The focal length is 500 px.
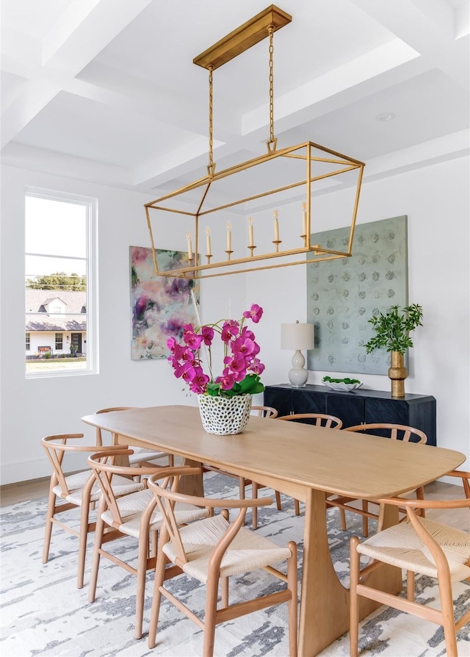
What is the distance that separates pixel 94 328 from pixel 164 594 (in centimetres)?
336

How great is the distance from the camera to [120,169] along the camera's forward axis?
493 cm

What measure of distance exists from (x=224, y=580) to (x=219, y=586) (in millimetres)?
349

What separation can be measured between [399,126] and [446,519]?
2910 mm

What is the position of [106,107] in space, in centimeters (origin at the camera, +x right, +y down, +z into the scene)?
(-91, -156, 355)

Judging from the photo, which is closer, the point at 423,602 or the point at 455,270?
the point at 423,602

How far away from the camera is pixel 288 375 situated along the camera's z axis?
520 centimetres

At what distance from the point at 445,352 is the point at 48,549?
3.41 metres

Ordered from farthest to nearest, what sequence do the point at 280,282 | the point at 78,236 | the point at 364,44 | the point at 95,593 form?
the point at 280,282, the point at 78,236, the point at 364,44, the point at 95,593

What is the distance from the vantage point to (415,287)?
4.57m

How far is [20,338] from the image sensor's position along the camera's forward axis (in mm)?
4406

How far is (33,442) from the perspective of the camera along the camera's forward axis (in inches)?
176

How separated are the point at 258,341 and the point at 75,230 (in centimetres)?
253

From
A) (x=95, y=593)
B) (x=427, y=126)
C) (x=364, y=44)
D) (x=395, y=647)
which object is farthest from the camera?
(x=427, y=126)

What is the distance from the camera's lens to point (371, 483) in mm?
1855

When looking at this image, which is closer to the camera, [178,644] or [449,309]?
[178,644]

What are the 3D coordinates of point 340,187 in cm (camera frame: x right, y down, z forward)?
(107, -144, 512)

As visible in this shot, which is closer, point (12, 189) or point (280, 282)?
point (12, 189)

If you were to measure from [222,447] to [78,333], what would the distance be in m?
2.88

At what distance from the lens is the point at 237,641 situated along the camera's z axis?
208 cm

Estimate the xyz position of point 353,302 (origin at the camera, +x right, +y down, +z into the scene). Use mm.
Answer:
(1185, -260, 5023)

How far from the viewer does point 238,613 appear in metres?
1.76

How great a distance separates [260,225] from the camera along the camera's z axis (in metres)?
6.21
